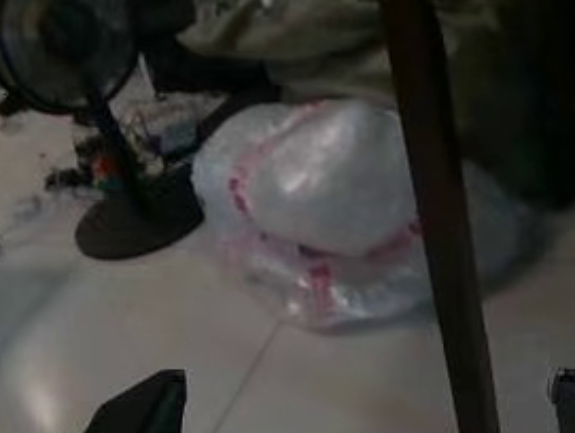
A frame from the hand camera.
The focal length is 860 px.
The image puts the spot at pixel 472,310 at a depth of 95 cm.
The spot at pixel 472,310 and the spot at pixel 342,98 are 59 cm apart.
The spot at pixel 342,98 appears at a camera distance of 144 cm.
Of the spot at pixel 359,192 and the spot at pixel 459,332, the one in front from the camera's view is the spot at pixel 459,332.
The spot at pixel 482,429 has a depth from the camera of 102 cm.
The spot at pixel 287,117 lies at a distance from the spot at pixel 359,192 of about 26 cm.
From where the picture was taken, the spot at pixel 287,117 is about 146 cm away.
The camera sees the spot at pixel 461,300 at a depth of 93 cm.
